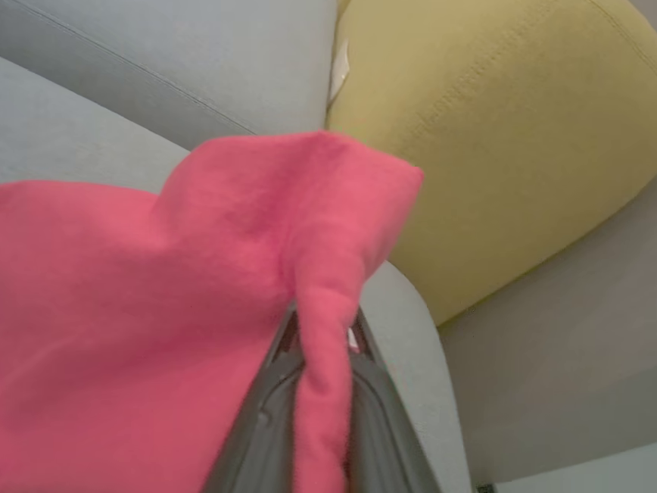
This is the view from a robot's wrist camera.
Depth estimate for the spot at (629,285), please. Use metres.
It's 0.426 m away.
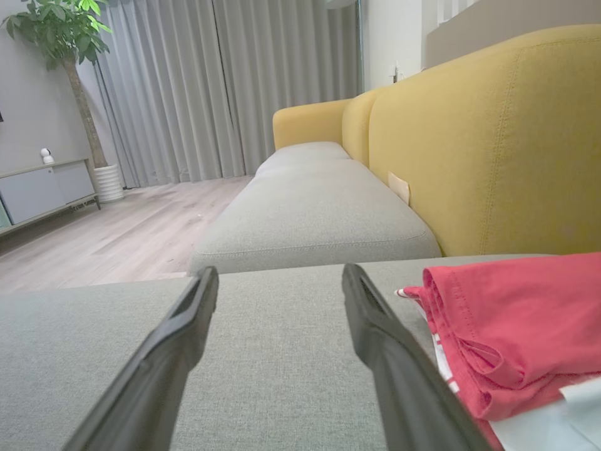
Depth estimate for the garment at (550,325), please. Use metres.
It's 0.211 m away.
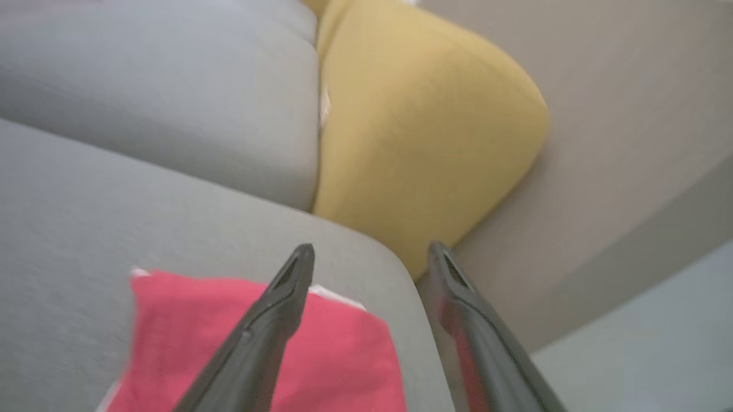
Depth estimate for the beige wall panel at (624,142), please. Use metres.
It's 0.390 m away.
